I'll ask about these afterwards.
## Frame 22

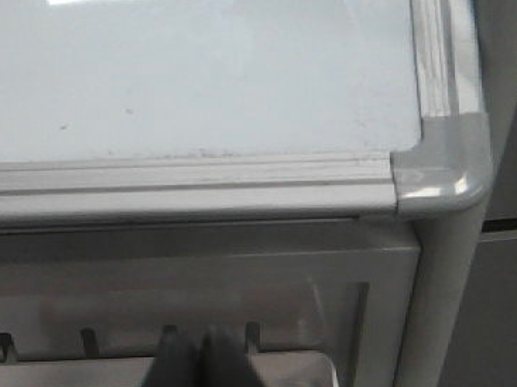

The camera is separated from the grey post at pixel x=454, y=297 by 31.1cm.
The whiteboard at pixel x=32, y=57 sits 22.9cm from the camera.
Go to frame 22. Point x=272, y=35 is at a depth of 23.7cm.
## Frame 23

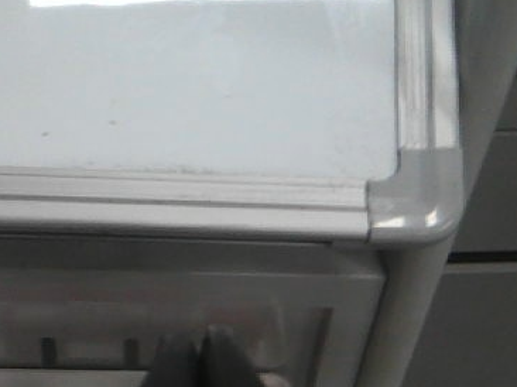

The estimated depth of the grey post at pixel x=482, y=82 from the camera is 24.1cm.
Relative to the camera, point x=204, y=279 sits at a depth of 29.2cm.
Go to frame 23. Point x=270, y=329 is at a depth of 33.0cm.
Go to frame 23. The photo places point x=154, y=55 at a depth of 23.5cm.
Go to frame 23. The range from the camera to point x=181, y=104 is 23.3cm.
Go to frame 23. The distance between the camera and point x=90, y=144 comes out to 22.5cm.
